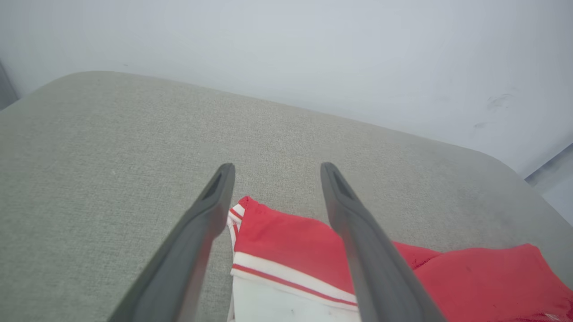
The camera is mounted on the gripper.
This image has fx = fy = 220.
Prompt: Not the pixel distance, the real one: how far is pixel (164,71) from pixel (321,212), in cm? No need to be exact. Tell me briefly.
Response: A string stretched from pixel (164,71) to pixel (321,212) would measure 56 cm.

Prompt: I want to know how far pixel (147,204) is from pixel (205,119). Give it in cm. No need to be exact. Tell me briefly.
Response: The distance separating pixel (147,204) and pixel (205,119) is roughly 17 cm.

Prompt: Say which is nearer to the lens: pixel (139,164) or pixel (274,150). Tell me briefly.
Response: Weighing pixel (139,164) against pixel (274,150) for camera distance, the nearer is pixel (139,164).

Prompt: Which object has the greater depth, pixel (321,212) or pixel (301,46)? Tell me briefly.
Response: Measured from the camera, the farther of pixel (321,212) and pixel (301,46) is pixel (301,46).

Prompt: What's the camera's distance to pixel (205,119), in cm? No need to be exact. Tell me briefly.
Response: Pixel (205,119) appears at a camera distance of 35 cm.

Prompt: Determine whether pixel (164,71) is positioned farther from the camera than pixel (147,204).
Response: yep

